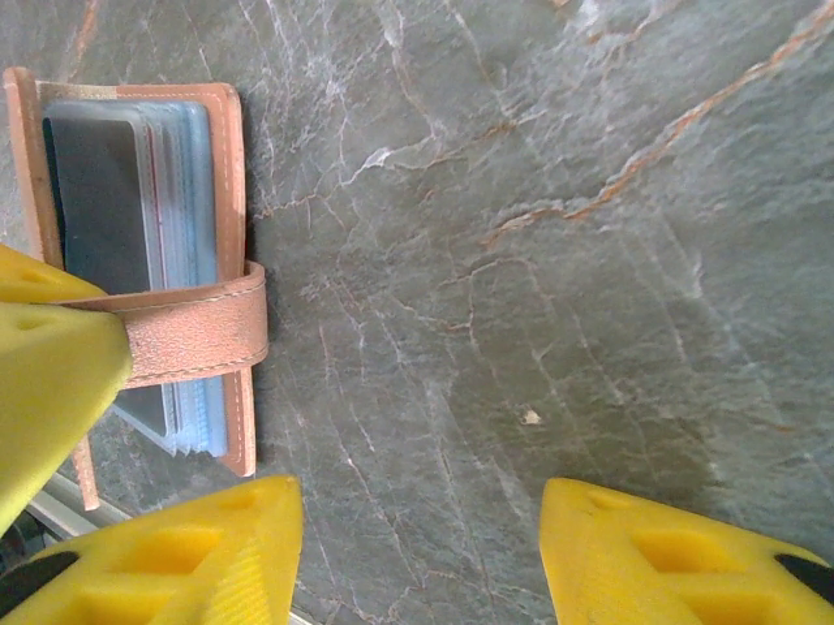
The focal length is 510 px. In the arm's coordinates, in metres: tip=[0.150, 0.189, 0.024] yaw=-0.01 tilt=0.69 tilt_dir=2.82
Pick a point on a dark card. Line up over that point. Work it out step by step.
Dark card: at (98, 195)
Spot straight below the gripper: (462, 469)
Gap right in the image ≈ -0.086 m
Gap up in the image ≈ 0.054 m
Image right, in the arm's axes = (cos(yaw), sin(yaw)) = (cos(-0.01), sin(-0.01)) = (1.000, -0.010)
Image up, in the arm's axes = (-sin(yaw), cos(yaw)) = (0.010, 1.000)
Move = gap right × image right + gap up × image up = -0.086 × (1.000, -0.010) + 0.054 × (0.010, 1.000) = (-0.085, 0.055) m
Target = tip + move = (0.150, 0.189) + (-0.085, 0.055) = (0.065, 0.244) m
Distance to move = √((-0.085)² + 0.055²) = 0.101 m
Lined up before moving (within 0.02 m)? 0.101 ≥ 0.02, so no
